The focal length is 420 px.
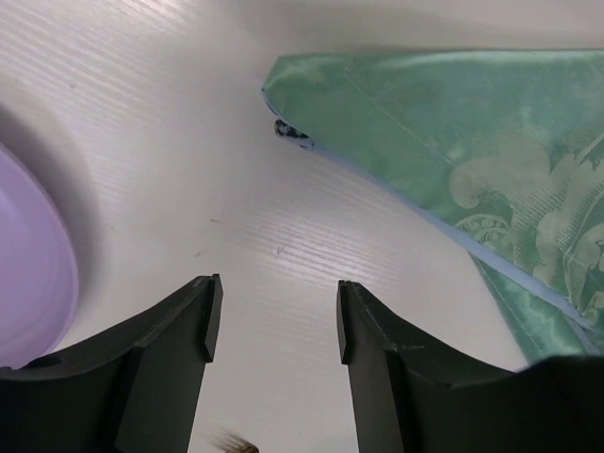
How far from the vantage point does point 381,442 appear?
0.275 feet

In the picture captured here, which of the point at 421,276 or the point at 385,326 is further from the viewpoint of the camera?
the point at 421,276

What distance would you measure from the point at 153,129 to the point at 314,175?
0.304ft

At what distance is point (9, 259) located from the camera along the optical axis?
0.24 meters

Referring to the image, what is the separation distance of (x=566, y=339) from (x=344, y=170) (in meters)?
0.25

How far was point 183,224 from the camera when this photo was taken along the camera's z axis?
0.25 meters

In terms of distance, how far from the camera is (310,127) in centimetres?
22.0

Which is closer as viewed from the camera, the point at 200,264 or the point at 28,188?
the point at 28,188

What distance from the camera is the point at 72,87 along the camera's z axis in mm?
203

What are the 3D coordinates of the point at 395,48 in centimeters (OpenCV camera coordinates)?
(4.8, -9.2, 22.0)

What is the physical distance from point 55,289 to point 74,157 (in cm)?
8.5

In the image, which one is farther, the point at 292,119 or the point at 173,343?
the point at 292,119

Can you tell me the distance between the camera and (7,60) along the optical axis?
192 millimetres

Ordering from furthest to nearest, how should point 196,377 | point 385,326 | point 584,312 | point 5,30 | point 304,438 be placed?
point 304,438, point 584,312, point 5,30, point 196,377, point 385,326

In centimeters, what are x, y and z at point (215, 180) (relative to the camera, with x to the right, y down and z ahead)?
(-5.0, -2.6, 24.0)

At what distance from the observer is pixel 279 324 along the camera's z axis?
30.5cm

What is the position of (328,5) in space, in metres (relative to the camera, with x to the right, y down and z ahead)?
(0.013, -0.106, 0.205)

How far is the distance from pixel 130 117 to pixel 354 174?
5.02 inches

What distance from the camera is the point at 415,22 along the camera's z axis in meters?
0.21

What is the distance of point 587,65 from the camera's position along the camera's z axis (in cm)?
23.7

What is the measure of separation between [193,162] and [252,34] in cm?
7.3

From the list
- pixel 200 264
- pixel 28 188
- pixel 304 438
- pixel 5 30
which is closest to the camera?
pixel 5 30

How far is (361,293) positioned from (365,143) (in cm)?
12.7
